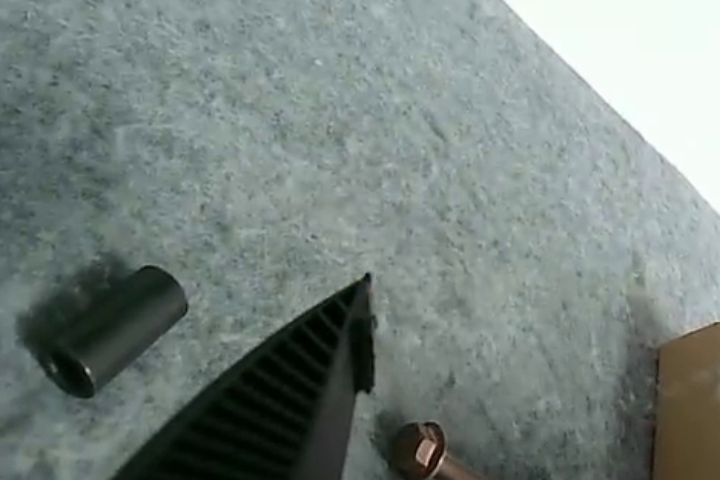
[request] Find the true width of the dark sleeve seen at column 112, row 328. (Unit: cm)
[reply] 1.9
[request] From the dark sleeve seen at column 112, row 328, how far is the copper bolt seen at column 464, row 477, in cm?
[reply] 12.5
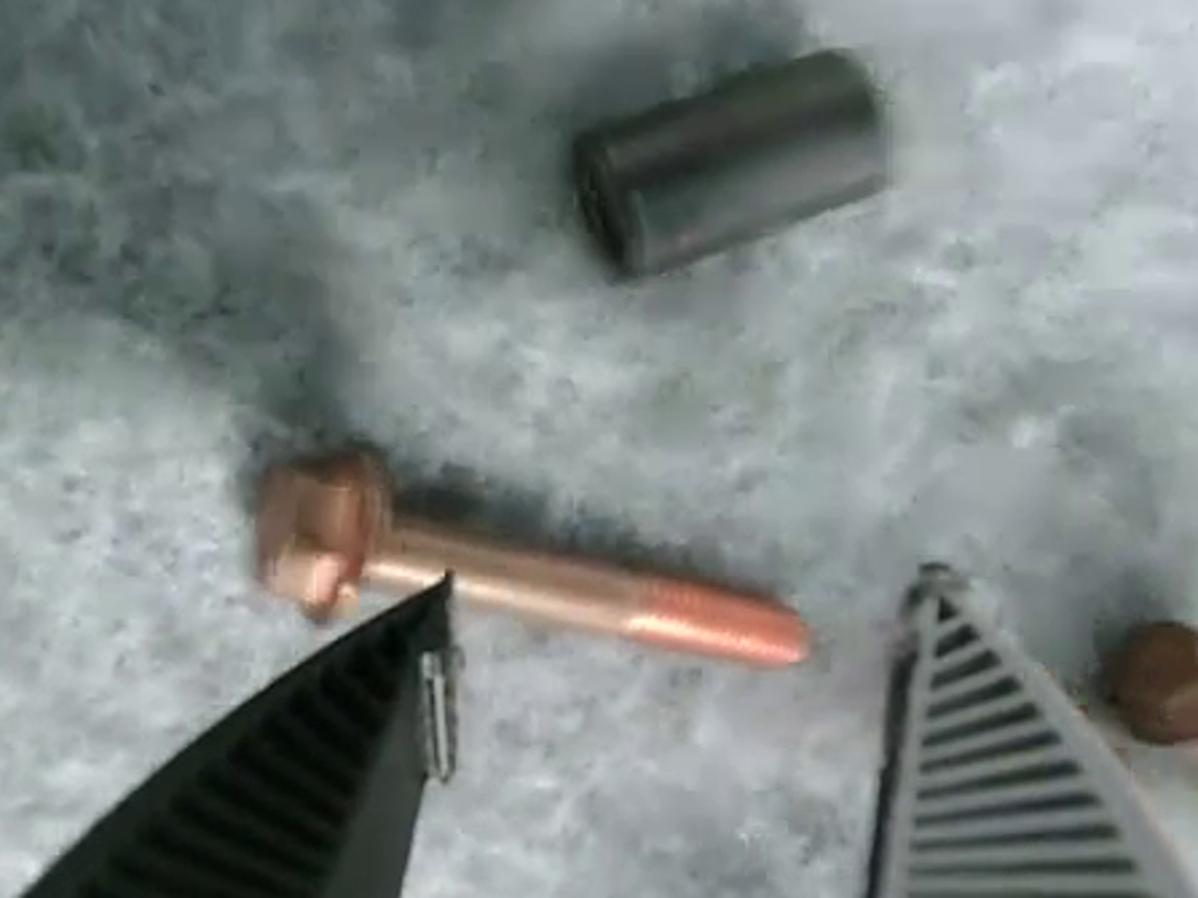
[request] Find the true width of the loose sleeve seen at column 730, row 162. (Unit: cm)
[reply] 1.8
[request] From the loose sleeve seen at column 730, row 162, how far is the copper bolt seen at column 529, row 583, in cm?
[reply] 5.4
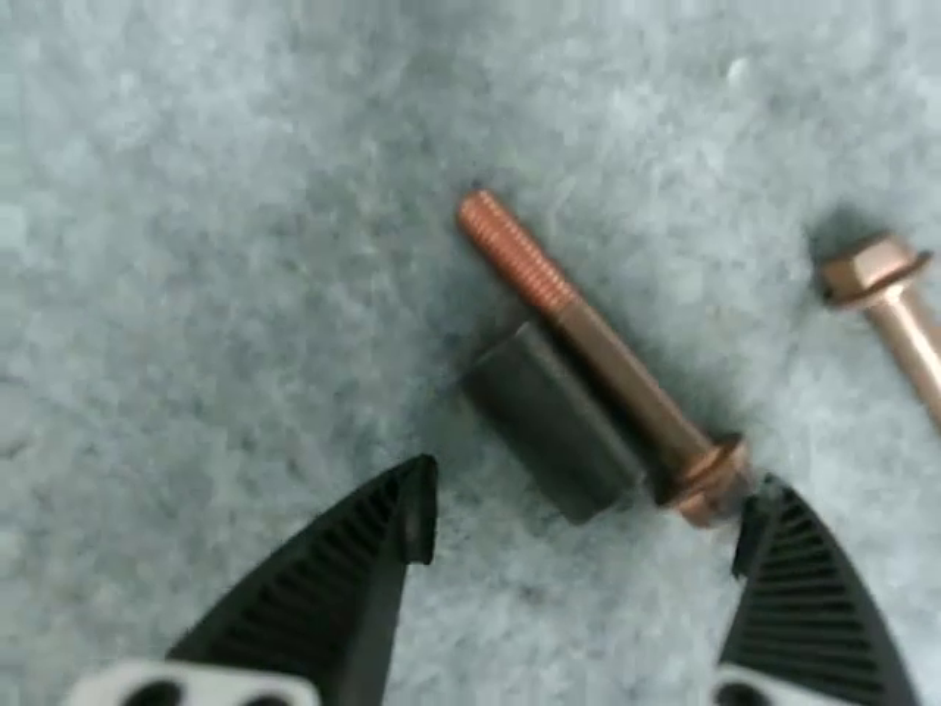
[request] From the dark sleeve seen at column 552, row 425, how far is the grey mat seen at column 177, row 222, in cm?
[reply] 7.7
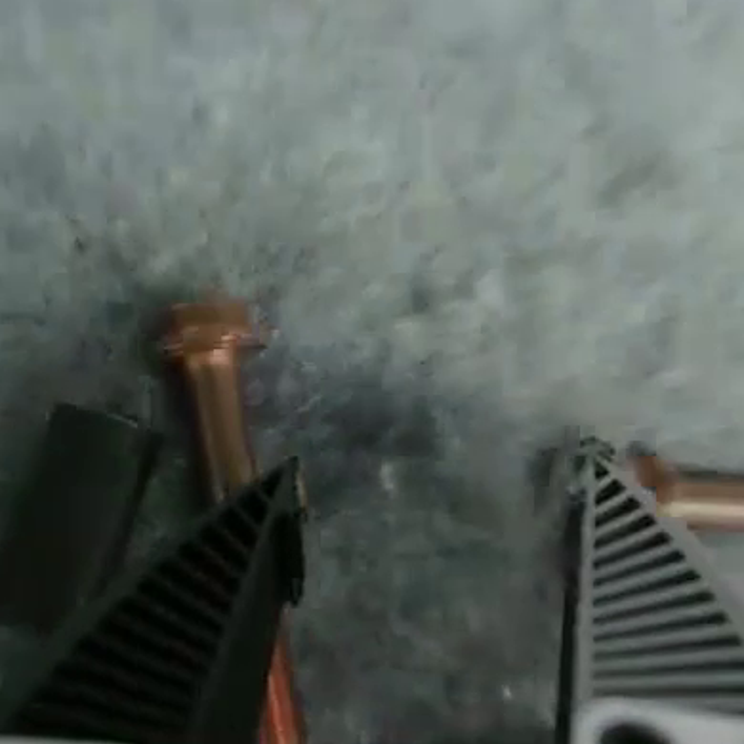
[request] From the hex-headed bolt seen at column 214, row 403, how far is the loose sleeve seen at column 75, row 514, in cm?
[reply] 2.7
